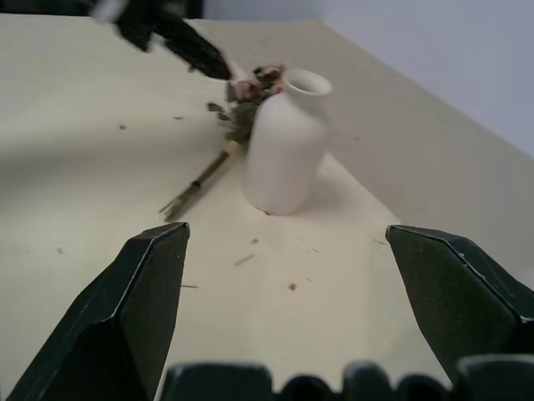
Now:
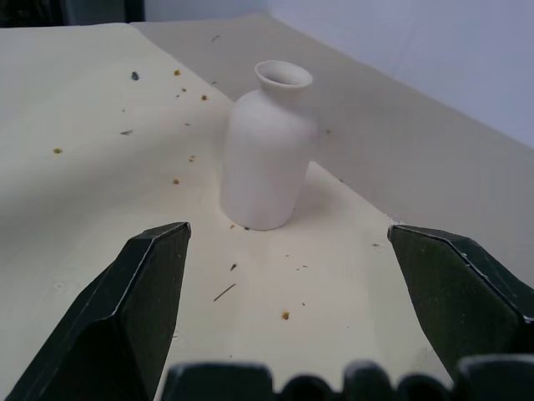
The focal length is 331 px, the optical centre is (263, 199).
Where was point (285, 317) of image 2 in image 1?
[292, 289]
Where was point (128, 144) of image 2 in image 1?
[177, 129]
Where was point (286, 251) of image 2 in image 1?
[301, 237]
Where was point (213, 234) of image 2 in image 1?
[240, 214]
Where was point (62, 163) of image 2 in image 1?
[121, 139]
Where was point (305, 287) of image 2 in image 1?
[313, 269]
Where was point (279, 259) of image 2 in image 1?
[294, 242]
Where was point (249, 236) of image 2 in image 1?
[270, 220]
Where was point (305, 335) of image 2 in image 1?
[307, 306]
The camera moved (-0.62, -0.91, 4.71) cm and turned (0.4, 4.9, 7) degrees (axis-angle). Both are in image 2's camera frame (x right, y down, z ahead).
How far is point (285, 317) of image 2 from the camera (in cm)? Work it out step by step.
Same point in image 1: (292, 289)
Lens distortion: small
With the camera's turn undone = (292, 289) rotated by (-0.4, -4.9, -7) degrees = (275, 289)
Shift in y = 289 − 317 = -28 px
Pixels from centre = 289 − 199 = 90 px
Depth = (focal length × move down − pixels from centre × move ahead) ÷ shift = (331 × (-0.91) − 90 × 4.71) ÷ (-28) = (-301.21 − 423.9) ÷ (-28) = -725.11 ÷ (-28) = 25.9 cm
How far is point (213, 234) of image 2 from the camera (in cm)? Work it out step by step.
Same point in image 1: (240, 214)
Lens distortion: small
With the camera's turn undone = (240, 214) rotated by (-0.4, -4.9, -7) degrees = (214, 221)
Shift in y = 221 − 234 = -13 px
Pixels from centre = 221 − 199 = 22 px
Depth = (focal length × move down − pixels from centre × move ahead) ÷ shift = (331 × (-0.91) − 22 × 4.71) ÷ (-13) = (-301.21 − 103.62) ÷ (-13) = -404.83 ÷ (-13) = 31.1 cm
